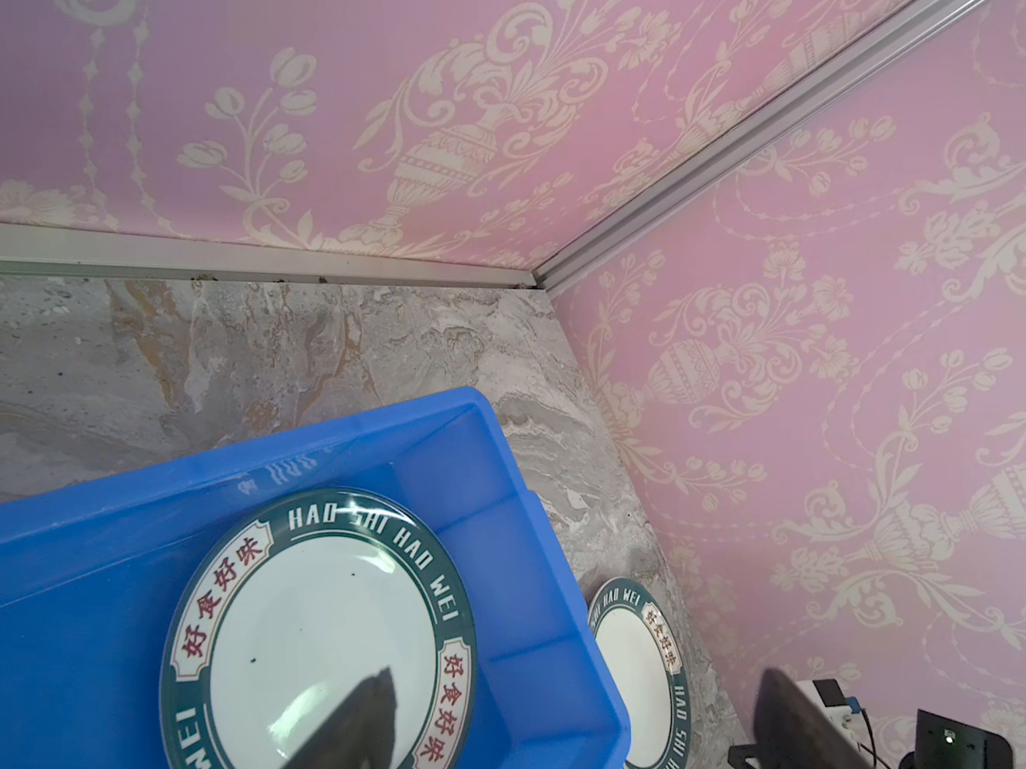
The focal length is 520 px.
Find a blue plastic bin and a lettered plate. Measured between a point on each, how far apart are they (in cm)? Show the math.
Blue plastic bin: at (6, 611), depth ≈ 20.7 cm
Lettered plate: at (326, 595), depth ≈ 30.0 cm
Gap in the image plane ≈ 8.7 cm
Depth gap = 30.0 - 20.7 = 9.3 cm
Straight-line distance = √(gap in the image plane² + depth gap²) = √(8.7² + 9.3²) = 12.7 cm
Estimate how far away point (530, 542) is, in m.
0.345
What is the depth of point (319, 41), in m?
0.267
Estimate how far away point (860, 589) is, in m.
0.646
